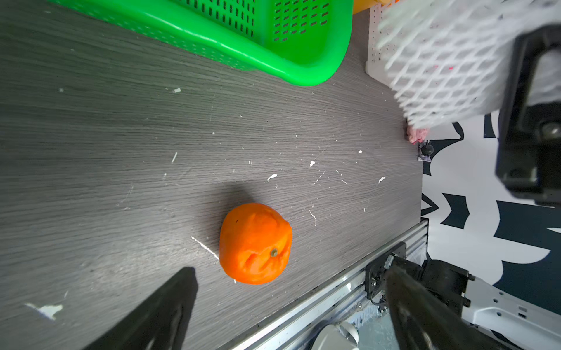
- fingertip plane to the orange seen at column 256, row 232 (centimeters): 6.9
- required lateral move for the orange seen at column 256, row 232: left
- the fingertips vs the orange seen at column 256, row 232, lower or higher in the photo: lower
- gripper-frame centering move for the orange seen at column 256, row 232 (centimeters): 2.6 left, then 3.8 down
